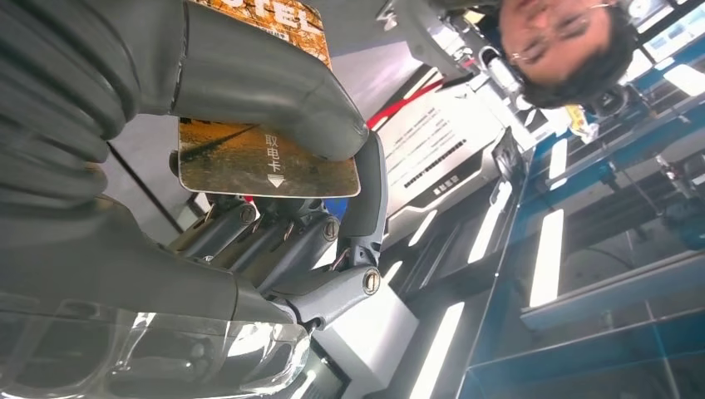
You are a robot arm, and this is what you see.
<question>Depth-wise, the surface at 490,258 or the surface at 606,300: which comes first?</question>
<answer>the surface at 606,300</answer>
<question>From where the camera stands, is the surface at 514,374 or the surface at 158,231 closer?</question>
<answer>the surface at 514,374</answer>
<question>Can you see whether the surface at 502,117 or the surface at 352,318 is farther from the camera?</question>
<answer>the surface at 502,117</answer>
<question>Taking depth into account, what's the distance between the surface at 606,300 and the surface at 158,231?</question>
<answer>around 11.1 ft</answer>
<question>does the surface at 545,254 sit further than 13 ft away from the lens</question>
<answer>no</answer>
